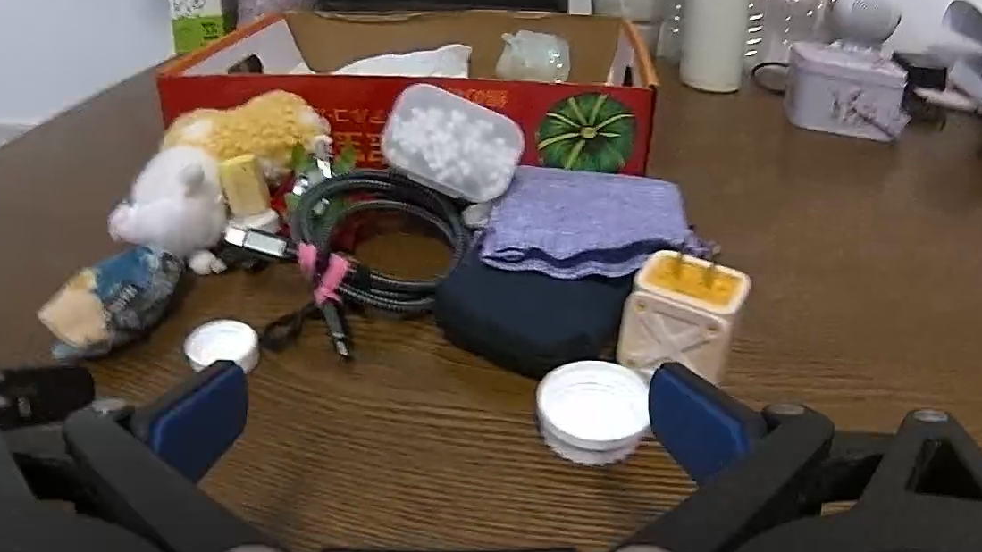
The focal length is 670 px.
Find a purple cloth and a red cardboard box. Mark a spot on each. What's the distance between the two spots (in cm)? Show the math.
Purple cloth: pixel (584, 233), depth ≈ 27.4 cm
Red cardboard box: pixel (575, 126), depth ≈ 38.1 cm
Offset in the image plane ≈ 6.0 cm
Depth offset = 38.1 − 27.4 = 10.7 cm
Total distance = √(offset in the image plane² + depth offset²) = √(6.0² + 10.7²) = 12.3 cm
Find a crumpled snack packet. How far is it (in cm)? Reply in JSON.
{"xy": [115, 300], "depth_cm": 26.7}
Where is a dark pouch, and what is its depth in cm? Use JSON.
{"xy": [522, 313], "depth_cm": 25.1}
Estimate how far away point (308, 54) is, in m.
0.617
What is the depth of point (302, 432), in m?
0.228
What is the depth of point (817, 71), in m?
0.487
